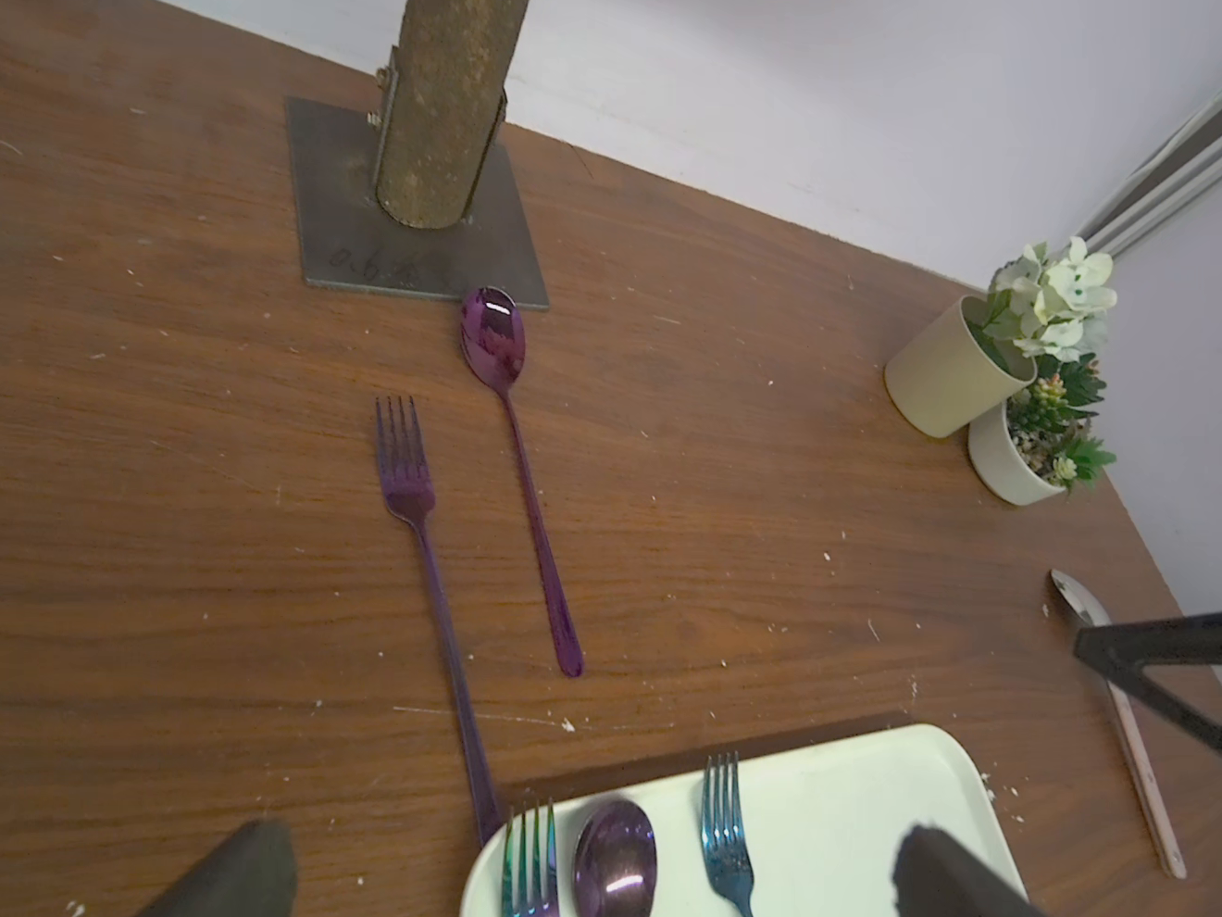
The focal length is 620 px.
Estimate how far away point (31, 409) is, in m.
0.27
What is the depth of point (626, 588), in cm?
35.9
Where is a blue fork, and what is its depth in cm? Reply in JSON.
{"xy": [528, 878], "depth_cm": 25.3}
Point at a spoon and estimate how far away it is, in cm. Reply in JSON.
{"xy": [615, 855], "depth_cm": 26.1}
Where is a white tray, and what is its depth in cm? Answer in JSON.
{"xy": [837, 800], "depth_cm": 35.3}
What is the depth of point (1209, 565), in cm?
65.8
